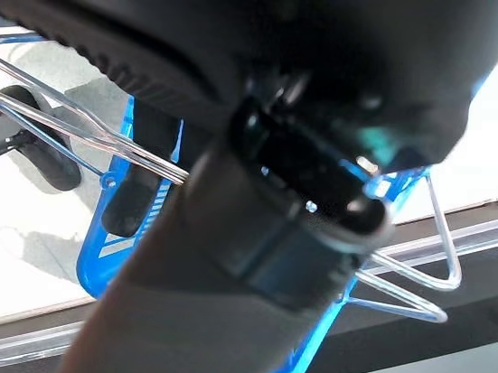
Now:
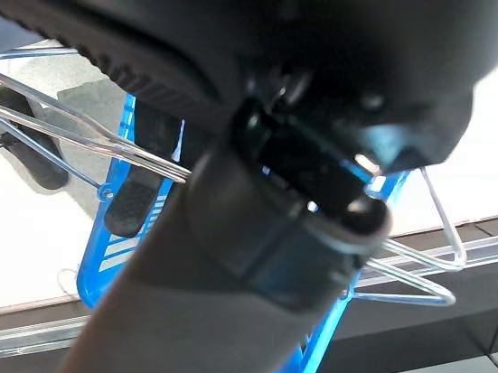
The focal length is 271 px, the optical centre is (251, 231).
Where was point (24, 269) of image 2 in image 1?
[42, 272]
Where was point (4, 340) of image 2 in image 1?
[25, 344]
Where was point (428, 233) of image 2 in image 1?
[450, 215]
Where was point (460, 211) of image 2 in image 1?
[482, 190]
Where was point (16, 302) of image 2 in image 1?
[35, 305]
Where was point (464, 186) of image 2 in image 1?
[485, 164]
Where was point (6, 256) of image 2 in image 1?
[23, 261]
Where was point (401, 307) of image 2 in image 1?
[426, 292]
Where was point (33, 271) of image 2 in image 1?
[51, 274]
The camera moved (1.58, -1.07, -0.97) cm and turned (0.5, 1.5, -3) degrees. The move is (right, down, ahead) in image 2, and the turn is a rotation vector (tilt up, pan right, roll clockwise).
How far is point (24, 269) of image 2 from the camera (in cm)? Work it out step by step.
Match in image 1: (42, 272)
Lens distortion: small
Without the rotation = (42, 272) rotated by (-0.5, -1.5, 3) degrees = (28, 264)
Parallax in y = 264 - 269 = -5 px, too small to triangulate
Depth ≈ 54.0 cm
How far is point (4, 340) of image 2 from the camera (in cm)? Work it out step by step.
Match in image 1: (25, 344)
Lens distortion: small
Without the rotation = (25, 344) rotated by (-0.5, -1.5, 3) degrees = (6, 337)
Parallax in y = 337 - 340 = -3 px, too small to triangulate
Depth ≈ 50.1 cm
